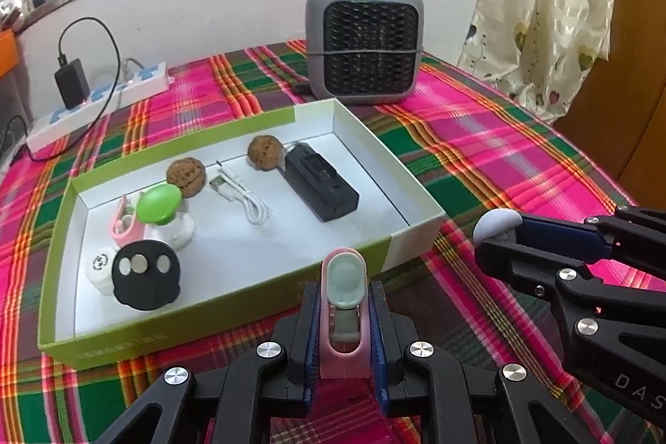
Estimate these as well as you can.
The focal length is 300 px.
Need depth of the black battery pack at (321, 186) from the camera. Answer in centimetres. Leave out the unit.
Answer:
19
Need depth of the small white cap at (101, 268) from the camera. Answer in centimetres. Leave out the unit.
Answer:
14
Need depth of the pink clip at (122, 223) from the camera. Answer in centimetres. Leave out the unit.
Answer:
17
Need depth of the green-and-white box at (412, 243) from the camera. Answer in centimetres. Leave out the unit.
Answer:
16
